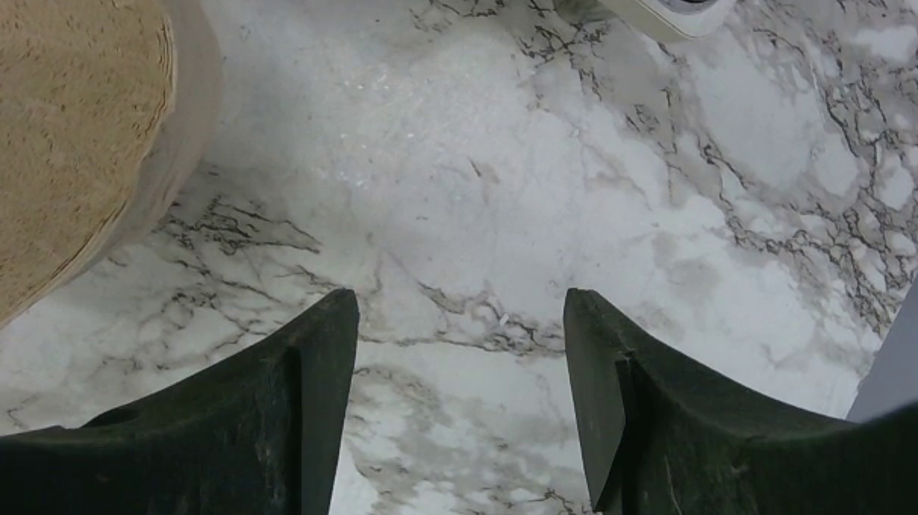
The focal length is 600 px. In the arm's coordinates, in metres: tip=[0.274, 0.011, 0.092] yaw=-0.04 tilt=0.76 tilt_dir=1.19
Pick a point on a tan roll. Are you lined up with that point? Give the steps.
Tan roll: pixel (76, 73)
Spot straight below the gripper: (400, 241)
Offset right in the image ≈ -0.069 m
Offset up in the image ≈ 0.051 m
Image right, in the arm's axes = (cos(yaw), sin(yaw)) = (cos(-0.04), sin(-0.04)) = (0.999, -0.040)
Image up, in the arm's axes = (-sin(yaw), cos(yaw)) = (0.040, 0.999)
Move = offset right × image right + offset up × image up = -0.069 × (0.999, -0.040) + 0.051 × (0.040, 0.999) = (-0.067, 0.054) m
Goal = tip + move = (0.274, 0.011) + (-0.067, 0.054) = (0.207, 0.065) m
Length of the move = √((-0.067)² + 0.054²) = 0.086 m
Lined up (within 0.02 m)? 0.086 ≥ 0.02, so no
